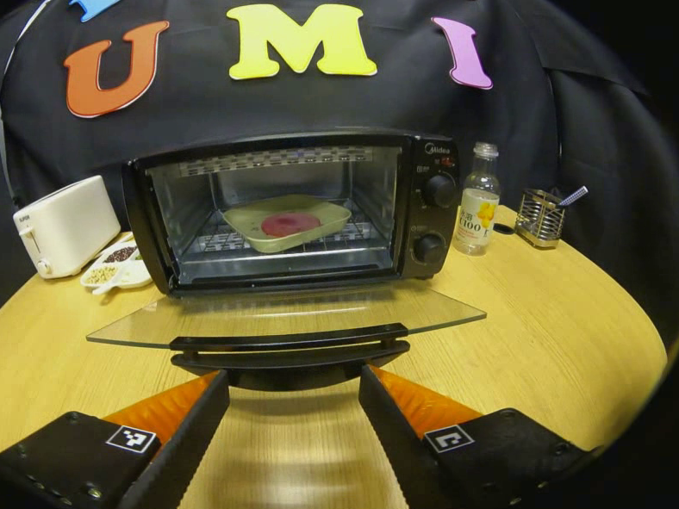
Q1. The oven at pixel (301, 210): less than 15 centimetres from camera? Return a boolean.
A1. False

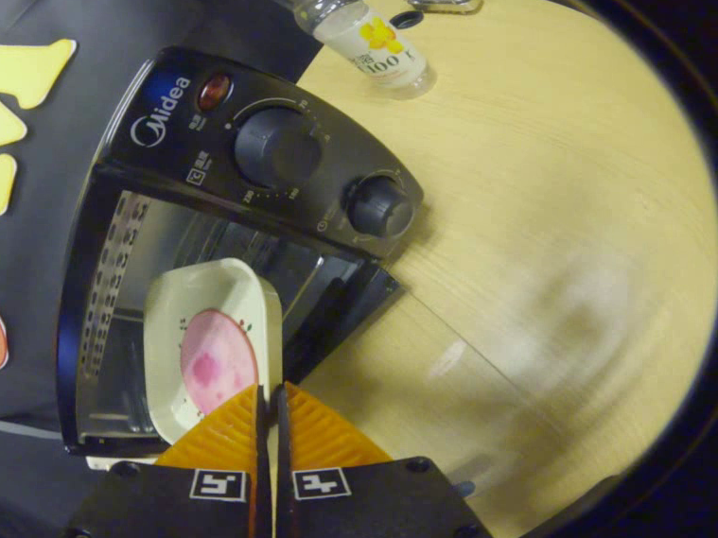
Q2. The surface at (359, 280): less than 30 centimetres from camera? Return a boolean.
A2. True

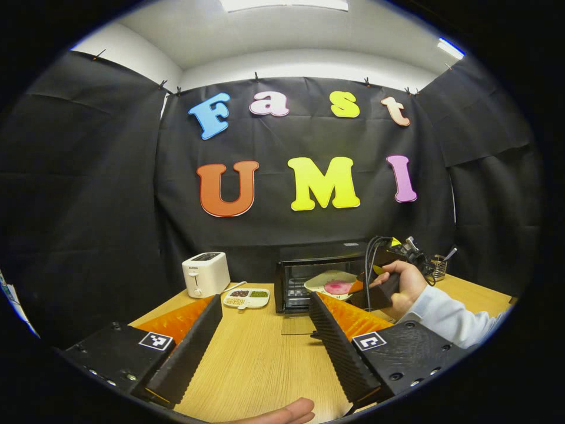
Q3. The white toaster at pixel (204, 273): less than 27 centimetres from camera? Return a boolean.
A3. False

